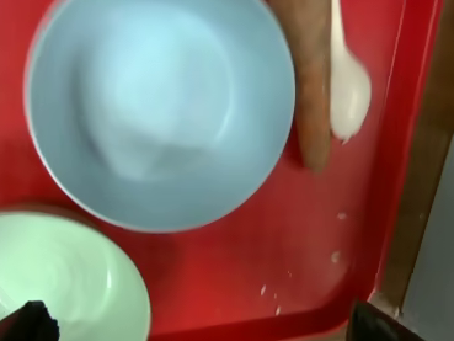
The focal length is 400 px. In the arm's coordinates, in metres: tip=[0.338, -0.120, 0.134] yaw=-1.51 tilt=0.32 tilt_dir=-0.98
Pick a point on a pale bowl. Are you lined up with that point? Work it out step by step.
Pale bowl: pixel (159, 95)
Where the gripper would land: (132, 172)
Gap right in the image ~ 0.017 m
Gap up in the image ~ 0.041 m
Image right, in the arm's axes = (cos(yaw), sin(yaw)) = (cos(-1.51), sin(-1.51)) = (0.061, -0.998)
Image up, in the arm's axes = (-sin(yaw), cos(yaw)) = (0.998, 0.061)
Move = gap right * image right + gap up * image up = 0.017 * (0.061, -0.998) + 0.041 * (0.998, 0.061) = (0.042, -0.014) m
Goal = tip + move = (0.338, -0.120) + (0.042, -0.014) = (0.380, -0.134) m
Length of the move = sqrt(0.042**2 + (-0.014)**2) = 0.044 m
Lined up (within 0.02 m)? 0.044 >= 0.02, so no
